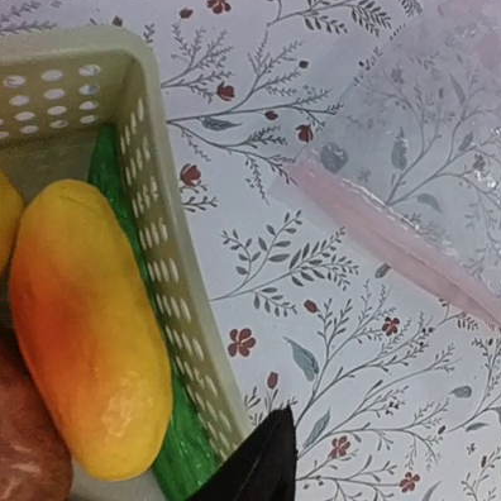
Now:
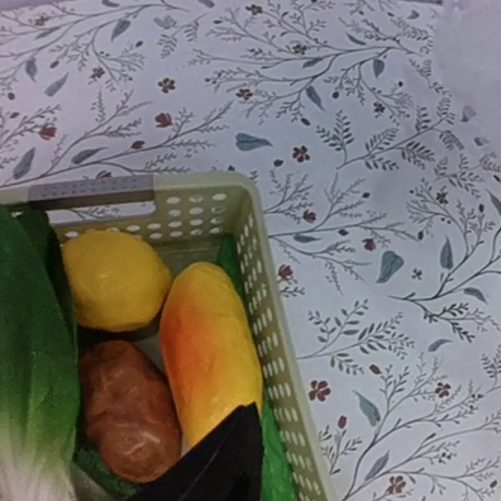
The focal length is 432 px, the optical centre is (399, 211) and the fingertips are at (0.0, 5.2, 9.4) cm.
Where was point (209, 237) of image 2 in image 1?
[81, 128]
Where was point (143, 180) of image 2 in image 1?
out of view
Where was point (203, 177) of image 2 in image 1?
[68, 39]
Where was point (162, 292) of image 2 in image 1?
[10, 229]
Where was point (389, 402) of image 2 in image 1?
[328, 348]
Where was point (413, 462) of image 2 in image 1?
[357, 418]
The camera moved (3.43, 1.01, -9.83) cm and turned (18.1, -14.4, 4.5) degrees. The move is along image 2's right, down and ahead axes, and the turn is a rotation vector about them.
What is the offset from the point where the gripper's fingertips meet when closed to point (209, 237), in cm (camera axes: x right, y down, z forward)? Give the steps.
Same point in image 1: (81, 128)
Lens distortion: too large to triangulate
Estimated depth ~ 29.3 cm
Right of the camera ~ -13.8 cm
Down from the camera ~ 1.8 cm
Offset = (right, down, depth) - fingertips = (-13.8, 1.8, 29.3) - (0.0, 5.2, 9.4) = (-13.8, -3.4, 19.9) cm
Between the fingers? no
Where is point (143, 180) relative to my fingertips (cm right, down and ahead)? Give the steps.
Same point in image 1: out of view, so can't triangulate
Estimated depth ~ 22.1 cm
Right of the camera ~ -14.9 cm
Down from the camera ~ -1.8 cm
Offset = (right, down, depth) - fingertips = (-14.9, -1.8, 22.1) - (0.0, 5.2, 9.4) = (-14.9, -7.0, 12.7) cm
Between the fingers? no
